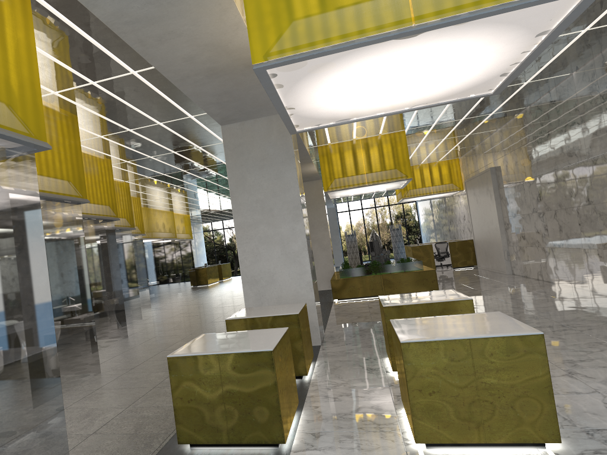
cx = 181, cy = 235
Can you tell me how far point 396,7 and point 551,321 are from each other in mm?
9364

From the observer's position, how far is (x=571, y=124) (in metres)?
13.9

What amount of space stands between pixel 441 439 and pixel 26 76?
20.0 ft

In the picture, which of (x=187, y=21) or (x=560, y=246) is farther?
(x=560, y=246)

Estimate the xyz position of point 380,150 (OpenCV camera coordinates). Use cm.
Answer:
(725, -309, 1835)

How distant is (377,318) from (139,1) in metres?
11.3

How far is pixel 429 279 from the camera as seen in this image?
1812 centimetres

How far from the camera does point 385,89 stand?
6.56m

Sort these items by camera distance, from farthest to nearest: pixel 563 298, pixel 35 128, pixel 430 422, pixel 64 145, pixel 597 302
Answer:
pixel 563 298
pixel 597 302
pixel 64 145
pixel 35 128
pixel 430 422

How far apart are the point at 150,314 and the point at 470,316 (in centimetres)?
1779

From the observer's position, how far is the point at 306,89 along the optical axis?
6146 millimetres

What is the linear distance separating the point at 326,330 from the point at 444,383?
8.12m

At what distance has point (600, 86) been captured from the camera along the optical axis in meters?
12.1

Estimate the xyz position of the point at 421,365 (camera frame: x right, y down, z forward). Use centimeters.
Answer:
(248, 134, 521)

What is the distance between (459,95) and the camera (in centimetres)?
736

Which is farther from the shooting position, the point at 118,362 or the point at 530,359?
the point at 118,362

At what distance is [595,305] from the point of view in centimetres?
1202

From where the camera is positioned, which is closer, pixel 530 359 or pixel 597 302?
pixel 530 359

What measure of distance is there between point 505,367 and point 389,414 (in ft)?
6.09

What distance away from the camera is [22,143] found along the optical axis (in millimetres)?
5908

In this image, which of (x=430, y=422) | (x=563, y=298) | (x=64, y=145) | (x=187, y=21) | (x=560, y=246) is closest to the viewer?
(x=430, y=422)

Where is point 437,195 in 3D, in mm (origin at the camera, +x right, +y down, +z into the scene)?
(14515, -2257, 28535)

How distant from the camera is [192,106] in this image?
12143mm
